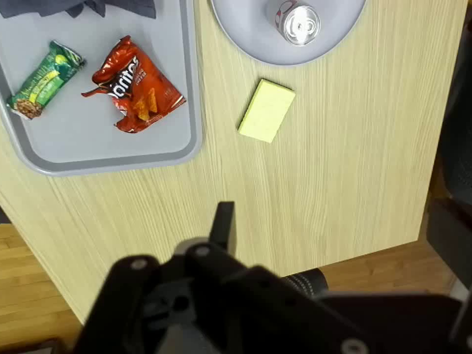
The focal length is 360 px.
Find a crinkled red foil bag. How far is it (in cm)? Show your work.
Location: (129, 79)
Opposite edges: (103, 63), (156, 121)
Span in the image = sqrt((156 - 103)^2 + (121 - 63)^2) = 79 px
Physical span ≈ 11.8 cm
Distance = focal length * physical span / span in the image = 360 * 11.8 / 79 = 53.8 cm
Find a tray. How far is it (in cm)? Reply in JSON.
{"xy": [68, 143], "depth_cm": 61.9}
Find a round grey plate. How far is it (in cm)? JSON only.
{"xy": [253, 35], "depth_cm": 59.4}
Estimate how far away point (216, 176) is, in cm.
73.8
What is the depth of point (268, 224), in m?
0.849
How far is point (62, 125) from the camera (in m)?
0.600
